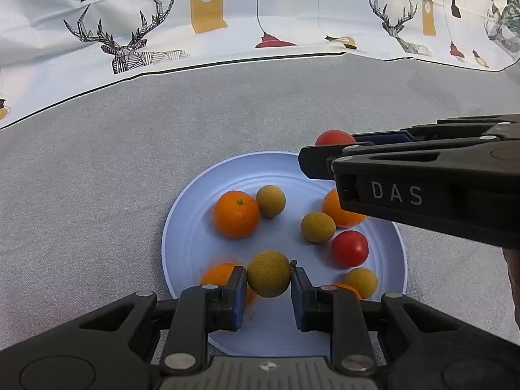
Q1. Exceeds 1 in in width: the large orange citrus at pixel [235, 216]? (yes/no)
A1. yes

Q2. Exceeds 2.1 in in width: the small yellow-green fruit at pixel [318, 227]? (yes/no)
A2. no

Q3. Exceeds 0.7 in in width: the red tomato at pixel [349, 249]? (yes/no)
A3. yes

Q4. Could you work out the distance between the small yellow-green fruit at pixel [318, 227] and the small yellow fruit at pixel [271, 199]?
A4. 1.8 in

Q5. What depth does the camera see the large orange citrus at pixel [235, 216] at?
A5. 9.4 in

